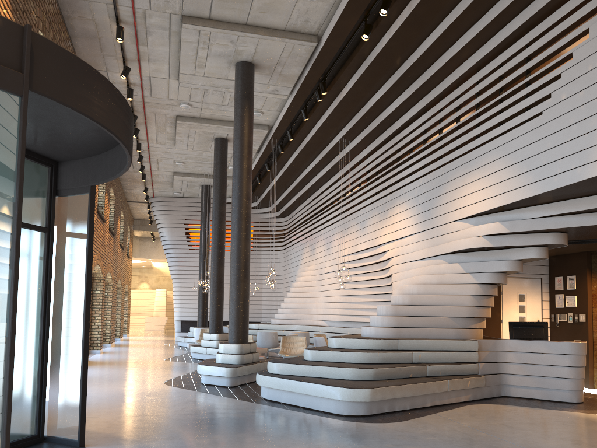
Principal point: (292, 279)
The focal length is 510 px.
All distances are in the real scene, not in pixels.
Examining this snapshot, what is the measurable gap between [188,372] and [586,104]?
8401 millimetres

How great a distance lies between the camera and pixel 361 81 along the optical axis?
392 inches

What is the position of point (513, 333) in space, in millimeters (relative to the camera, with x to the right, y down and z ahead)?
(3705, 901, 8625)

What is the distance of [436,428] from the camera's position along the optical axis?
5.82 m

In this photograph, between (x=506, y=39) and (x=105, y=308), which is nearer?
(x=506, y=39)

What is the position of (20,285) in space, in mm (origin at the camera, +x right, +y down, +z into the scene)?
(-2474, 54, 4679)

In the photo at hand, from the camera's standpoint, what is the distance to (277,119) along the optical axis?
1282 cm

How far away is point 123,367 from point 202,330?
14.5 ft

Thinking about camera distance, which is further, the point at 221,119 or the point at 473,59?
the point at 221,119

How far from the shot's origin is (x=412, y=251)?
10172 millimetres

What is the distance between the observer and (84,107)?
10.2 ft

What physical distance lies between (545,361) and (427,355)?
1.86 metres

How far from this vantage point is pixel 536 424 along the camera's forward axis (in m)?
6.10

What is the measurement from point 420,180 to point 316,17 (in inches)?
138

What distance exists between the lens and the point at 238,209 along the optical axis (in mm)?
9509

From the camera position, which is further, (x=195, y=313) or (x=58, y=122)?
(x=195, y=313)

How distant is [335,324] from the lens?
15072 mm

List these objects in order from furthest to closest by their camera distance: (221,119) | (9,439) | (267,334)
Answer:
1. (267,334)
2. (221,119)
3. (9,439)

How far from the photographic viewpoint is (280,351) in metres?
11.4

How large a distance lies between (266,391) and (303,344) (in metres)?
4.09

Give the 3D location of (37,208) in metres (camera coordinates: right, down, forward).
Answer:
(-2.42, -0.67, 4.88)

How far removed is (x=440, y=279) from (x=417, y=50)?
3.87 meters

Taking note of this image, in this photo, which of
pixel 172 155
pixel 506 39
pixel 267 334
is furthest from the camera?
pixel 172 155
